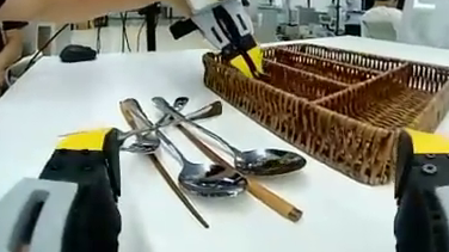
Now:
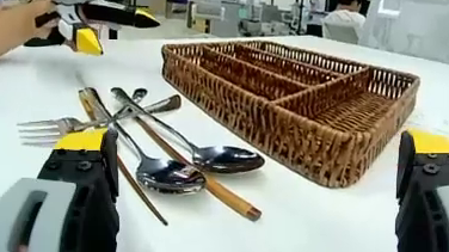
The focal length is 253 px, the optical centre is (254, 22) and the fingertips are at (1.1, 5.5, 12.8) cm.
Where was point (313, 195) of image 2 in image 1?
[354, 193]
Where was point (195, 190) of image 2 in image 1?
[236, 192]
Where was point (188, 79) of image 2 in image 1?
[229, 85]
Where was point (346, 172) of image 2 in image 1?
[387, 168]
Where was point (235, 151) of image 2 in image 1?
[277, 152]
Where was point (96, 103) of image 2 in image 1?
[137, 112]
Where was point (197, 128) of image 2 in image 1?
[239, 133]
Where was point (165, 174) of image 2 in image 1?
[207, 178]
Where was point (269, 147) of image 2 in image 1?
[310, 147]
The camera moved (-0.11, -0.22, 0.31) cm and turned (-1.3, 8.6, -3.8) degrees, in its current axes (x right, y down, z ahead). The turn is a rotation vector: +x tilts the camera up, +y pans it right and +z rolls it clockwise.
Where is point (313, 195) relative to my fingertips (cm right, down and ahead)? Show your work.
Same point in image 1: (354, 193)
Lens distortion: too large to triangulate
Estimated depth ≈ 16.0 cm
Right of the camera ≈ 4.6 cm
Down from the camera ≈ 13.5 cm
Offset = (right, down, depth) - fingertips = (4.6, 13.5, 16.0) - (1.1, 5.5, 12.8) = (3.5, 8.0, 3.2) cm
If I closed now, would that point be between the fingertips? no
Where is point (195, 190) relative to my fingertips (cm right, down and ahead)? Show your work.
Same point in image 1: (236, 192)
Lens distortion: too large to triangulate
Estimated depth ≈ 14.4 cm
Right of the camera ≈ -4.1 cm
Down from the camera ≈ 11.7 cm
Offset = (right, down, depth) - fingertips = (-4.1, 11.7, 14.4) - (1.1, 5.5, 12.8) = (-5.2, 6.2, 1.6) cm
If I closed now, would that point be between the fingertips? no
